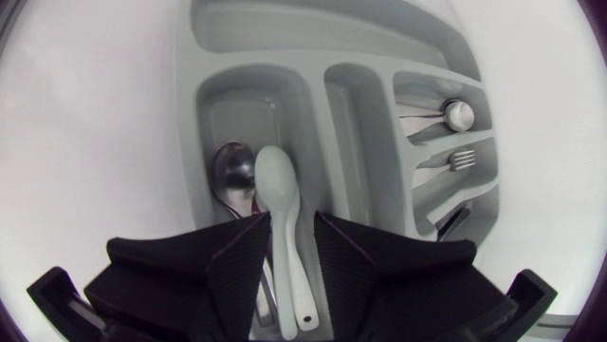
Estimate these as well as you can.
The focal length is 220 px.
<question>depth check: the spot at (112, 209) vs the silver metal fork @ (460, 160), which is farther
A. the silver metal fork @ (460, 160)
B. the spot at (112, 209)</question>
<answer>A. the silver metal fork @ (460, 160)</answer>
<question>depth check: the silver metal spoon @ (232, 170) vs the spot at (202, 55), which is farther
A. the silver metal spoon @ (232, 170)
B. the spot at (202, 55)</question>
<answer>A. the silver metal spoon @ (232, 170)</answer>
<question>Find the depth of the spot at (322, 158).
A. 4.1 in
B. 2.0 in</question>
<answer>A. 4.1 in</answer>
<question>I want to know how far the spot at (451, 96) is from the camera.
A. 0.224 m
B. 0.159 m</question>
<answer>A. 0.224 m</answer>
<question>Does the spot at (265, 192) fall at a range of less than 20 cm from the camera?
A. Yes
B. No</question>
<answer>A. Yes</answer>
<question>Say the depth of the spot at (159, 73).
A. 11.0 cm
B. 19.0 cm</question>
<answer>A. 11.0 cm</answer>
